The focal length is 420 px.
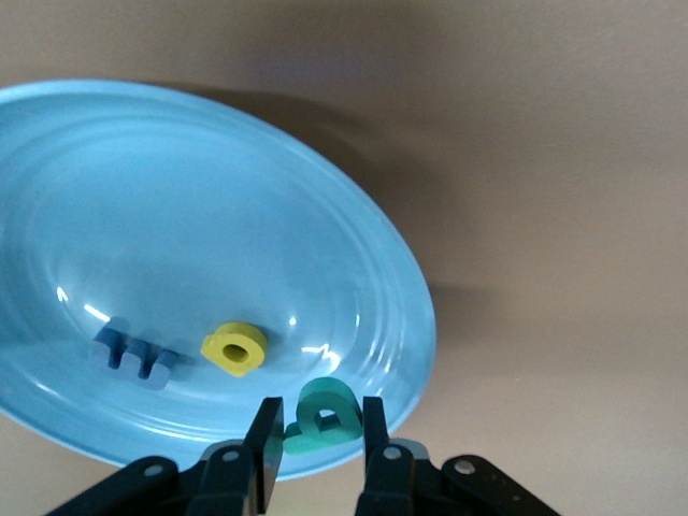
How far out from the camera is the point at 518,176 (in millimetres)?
145

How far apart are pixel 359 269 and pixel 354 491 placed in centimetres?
18.7

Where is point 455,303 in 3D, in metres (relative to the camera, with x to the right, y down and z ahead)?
(0.046, 0.017, 0.178)

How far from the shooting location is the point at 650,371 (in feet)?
0.66

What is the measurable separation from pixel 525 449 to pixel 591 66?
0.21m

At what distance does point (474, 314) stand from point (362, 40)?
118 millimetres

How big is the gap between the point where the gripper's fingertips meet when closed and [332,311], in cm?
4.3

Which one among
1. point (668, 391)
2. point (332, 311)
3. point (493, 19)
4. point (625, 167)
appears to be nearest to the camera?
point (493, 19)

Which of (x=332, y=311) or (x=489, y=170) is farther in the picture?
(x=332, y=311)

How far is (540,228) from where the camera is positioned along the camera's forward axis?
157 mm

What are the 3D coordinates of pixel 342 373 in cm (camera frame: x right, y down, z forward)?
(-0.2, 5.1, 19.0)

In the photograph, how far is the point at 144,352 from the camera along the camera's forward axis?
0.617 ft

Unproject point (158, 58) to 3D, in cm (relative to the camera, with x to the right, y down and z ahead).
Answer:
(-5.7, -6.2, 12.5)

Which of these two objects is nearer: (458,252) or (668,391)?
(458,252)

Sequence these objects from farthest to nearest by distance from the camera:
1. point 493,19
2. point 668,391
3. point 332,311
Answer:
point 668,391 → point 332,311 → point 493,19

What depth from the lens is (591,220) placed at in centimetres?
15.4

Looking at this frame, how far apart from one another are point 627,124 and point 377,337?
0.384 ft

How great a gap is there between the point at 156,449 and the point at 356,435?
12.8 centimetres

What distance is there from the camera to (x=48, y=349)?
18.6 cm

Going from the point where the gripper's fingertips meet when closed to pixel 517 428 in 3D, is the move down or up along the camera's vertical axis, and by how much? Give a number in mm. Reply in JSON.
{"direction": "down", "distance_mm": 30}

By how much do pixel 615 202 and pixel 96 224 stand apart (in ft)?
0.63

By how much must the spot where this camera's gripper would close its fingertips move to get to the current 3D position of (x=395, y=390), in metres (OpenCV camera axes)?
(0.031, -0.007, 0.015)

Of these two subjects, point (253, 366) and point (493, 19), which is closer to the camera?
point (493, 19)

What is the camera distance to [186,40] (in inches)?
4.81

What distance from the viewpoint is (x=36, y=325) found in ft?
0.59

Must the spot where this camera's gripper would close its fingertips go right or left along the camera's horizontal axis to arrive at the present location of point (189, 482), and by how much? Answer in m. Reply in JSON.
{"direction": "left", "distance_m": 0.032}

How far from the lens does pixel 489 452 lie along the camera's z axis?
24.3 centimetres
